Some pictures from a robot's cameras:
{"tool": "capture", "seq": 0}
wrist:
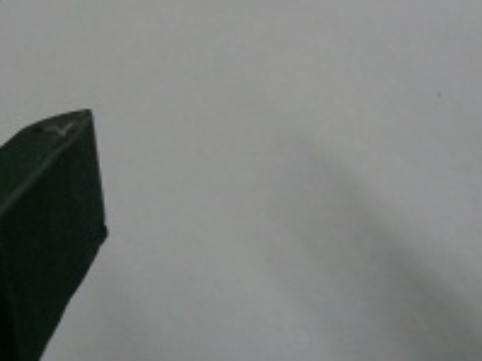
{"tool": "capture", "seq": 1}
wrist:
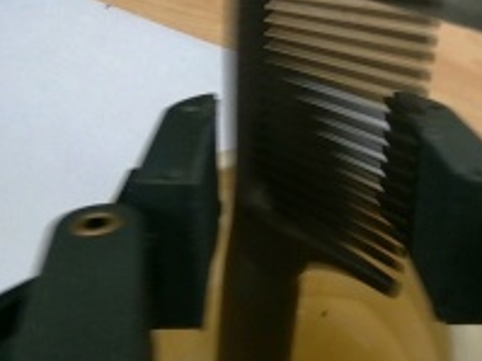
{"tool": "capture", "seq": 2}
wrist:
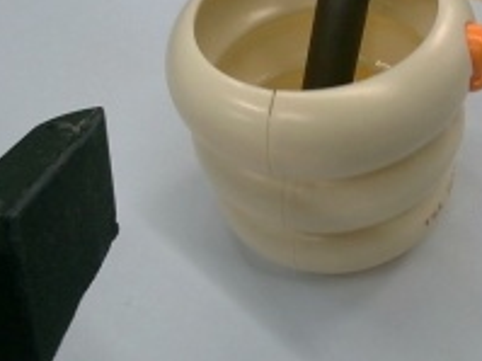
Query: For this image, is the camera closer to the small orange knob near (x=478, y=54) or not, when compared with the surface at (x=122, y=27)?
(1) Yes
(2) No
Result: (1) Yes
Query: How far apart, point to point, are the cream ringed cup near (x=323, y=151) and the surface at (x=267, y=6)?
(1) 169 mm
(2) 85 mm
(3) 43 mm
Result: (2) 85 mm
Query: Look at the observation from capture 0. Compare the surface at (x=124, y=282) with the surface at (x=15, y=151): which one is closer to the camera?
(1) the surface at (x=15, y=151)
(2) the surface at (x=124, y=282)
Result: (1) the surface at (x=15, y=151)
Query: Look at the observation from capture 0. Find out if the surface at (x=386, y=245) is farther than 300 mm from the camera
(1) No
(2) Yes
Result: (1) No
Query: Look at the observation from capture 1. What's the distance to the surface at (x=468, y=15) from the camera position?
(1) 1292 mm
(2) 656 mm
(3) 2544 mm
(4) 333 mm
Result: (1) 1292 mm
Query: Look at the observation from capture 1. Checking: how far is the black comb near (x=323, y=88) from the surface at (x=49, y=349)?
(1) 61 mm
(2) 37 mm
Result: (1) 61 mm
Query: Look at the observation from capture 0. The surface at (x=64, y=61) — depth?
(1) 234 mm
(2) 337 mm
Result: (1) 234 mm
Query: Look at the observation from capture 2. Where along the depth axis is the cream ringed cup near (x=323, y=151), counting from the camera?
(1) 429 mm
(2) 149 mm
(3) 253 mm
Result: (2) 149 mm
